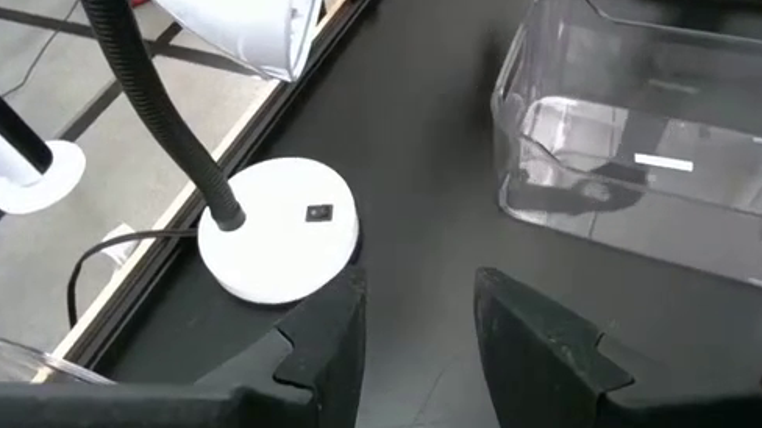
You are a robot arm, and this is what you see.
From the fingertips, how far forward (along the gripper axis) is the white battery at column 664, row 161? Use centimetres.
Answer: 33.1 centimetres in the pointing direction.
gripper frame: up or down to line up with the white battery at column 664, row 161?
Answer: It's down.
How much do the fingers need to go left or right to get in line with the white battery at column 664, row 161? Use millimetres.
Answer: Just about 241 millimetres right.
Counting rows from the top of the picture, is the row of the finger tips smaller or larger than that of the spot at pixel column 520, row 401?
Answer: The row number is smaller for the finger tips.
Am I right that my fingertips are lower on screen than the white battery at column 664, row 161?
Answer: Yes.
